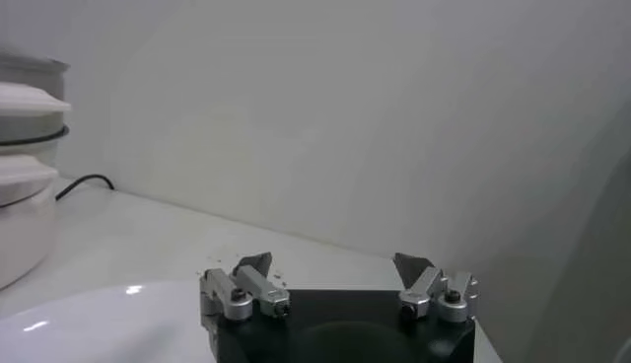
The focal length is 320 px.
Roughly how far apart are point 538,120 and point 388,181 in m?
0.253

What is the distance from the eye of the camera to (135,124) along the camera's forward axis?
581 millimetres

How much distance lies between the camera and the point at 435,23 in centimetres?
49.3

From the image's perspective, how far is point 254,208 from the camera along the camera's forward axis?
23.19 inches

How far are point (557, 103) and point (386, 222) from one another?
0.326m

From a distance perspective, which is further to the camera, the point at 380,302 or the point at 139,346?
the point at 139,346

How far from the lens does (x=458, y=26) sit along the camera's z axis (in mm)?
491

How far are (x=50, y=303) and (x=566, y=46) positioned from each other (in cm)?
70.4

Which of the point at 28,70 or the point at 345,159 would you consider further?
the point at 345,159

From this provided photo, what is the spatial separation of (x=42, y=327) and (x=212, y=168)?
14.01 inches

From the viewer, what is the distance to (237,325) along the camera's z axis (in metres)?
0.136

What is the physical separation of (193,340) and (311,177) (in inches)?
12.80

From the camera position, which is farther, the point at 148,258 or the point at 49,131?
the point at 148,258

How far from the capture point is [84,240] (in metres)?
0.426

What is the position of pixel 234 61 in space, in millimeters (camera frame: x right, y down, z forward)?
(-143, -204, 541)

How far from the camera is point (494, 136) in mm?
519

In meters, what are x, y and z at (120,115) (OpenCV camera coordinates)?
(-0.360, -0.121, 0.581)

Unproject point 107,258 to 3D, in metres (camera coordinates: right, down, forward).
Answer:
(-0.263, 0.095, 0.399)

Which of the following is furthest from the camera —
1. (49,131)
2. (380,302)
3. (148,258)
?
(148,258)

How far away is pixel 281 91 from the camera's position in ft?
1.776

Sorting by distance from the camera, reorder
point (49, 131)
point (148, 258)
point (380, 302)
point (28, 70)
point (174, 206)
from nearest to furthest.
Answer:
1. point (380, 302)
2. point (28, 70)
3. point (49, 131)
4. point (148, 258)
5. point (174, 206)

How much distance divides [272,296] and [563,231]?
589 mm

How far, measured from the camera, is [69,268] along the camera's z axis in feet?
1.193
